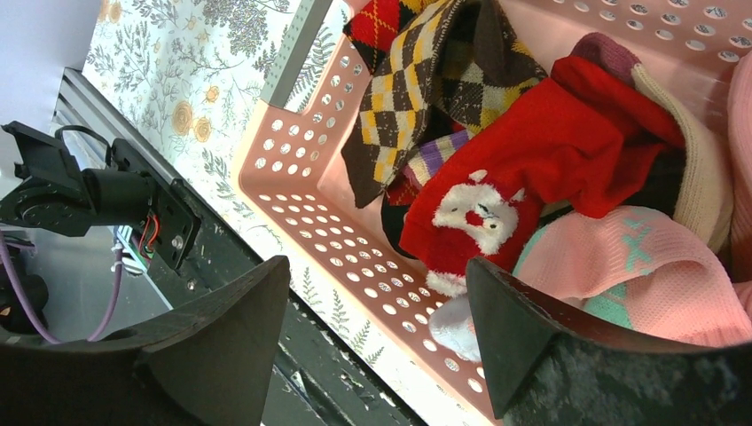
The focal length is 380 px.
- the basket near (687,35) fingertip range (inches): 7
- sideways move to the red sock near (570,146) (inches; count left as positive): -4
